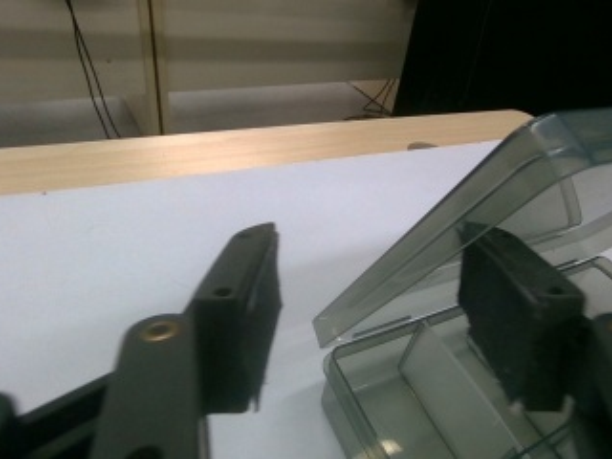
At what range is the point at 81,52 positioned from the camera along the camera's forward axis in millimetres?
1209

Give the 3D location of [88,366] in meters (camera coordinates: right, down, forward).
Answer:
(-0.099, 0.062, 0.194)

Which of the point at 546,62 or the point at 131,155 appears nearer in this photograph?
the point at 131,155

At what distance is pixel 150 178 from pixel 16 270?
135mm

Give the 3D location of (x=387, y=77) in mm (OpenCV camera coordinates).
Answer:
(370, -690, 1862)

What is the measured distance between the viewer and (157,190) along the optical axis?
298mm

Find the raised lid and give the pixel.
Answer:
[538,205]

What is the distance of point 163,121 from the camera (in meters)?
1.478

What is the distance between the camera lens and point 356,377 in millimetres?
198

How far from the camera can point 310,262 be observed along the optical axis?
0.866 ft

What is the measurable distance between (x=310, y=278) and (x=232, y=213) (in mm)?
77

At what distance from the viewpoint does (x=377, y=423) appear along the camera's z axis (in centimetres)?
18.8

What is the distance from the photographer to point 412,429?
187mm

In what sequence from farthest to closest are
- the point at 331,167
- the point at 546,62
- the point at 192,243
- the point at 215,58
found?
1. the point at 215,58
2. the point at 546,62
3. the point at 331,167
4. the point at 192,243

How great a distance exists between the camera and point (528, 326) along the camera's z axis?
0.070m

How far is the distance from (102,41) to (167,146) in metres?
1.073

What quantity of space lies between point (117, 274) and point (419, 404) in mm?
175

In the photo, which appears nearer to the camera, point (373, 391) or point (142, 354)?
point (142, 354)
